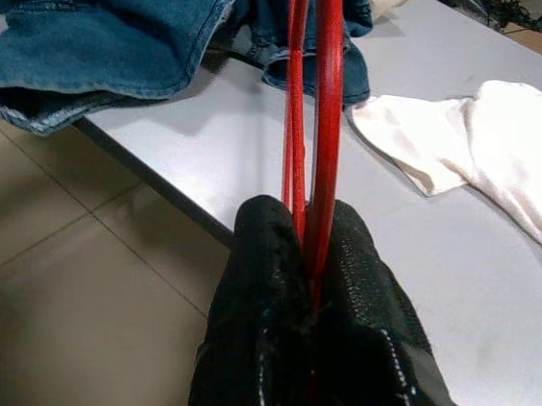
Between point <113, 150> and point <28, 274>, the one lying at greater depth is point <28, 274>.
The range from the camera to point <433, 238> is 272 millimeters.
The vector from point <137, 18> to point <433, 238> has a length of 270 millimeters.
The distance from point <162, 82> to point <113, 150> is 67 millimeters.
Between point <28, 274> and point <59, 122>, the distance is 783 millimeters.
